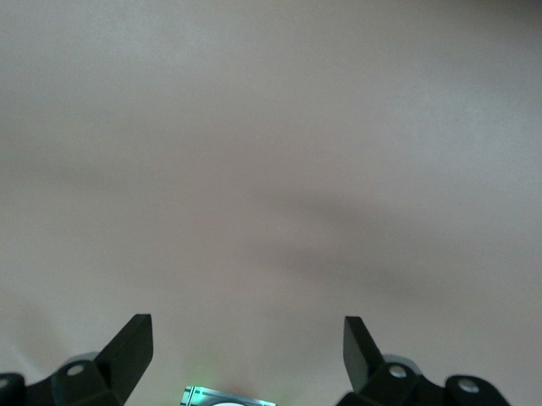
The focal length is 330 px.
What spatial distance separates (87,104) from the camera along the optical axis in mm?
494

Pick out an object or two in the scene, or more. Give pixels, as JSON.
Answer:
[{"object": "green-lit base plate", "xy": [227, 396]}]

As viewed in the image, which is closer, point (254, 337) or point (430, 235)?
point (430, 235)

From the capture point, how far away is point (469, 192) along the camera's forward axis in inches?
22.18

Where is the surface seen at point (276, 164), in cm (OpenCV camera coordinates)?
(0.5, -6.5, 53.3)

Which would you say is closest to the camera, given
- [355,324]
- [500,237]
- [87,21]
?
[355,324]

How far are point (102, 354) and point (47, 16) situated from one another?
1.760 feet

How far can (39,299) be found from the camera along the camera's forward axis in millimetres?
576

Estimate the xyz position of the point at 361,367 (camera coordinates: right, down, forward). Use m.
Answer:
(0.032, 0.060, 0.119)

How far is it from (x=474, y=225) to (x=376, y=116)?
27.1 centimetres

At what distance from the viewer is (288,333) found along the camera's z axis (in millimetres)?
620

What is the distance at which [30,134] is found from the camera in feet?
1.643

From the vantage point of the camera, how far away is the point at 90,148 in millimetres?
511

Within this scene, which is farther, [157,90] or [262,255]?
[262,255]

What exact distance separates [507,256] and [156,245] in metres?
0.635

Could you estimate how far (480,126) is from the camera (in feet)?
1.750

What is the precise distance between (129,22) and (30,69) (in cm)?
16.3

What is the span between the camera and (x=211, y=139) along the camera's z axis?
0.517 m
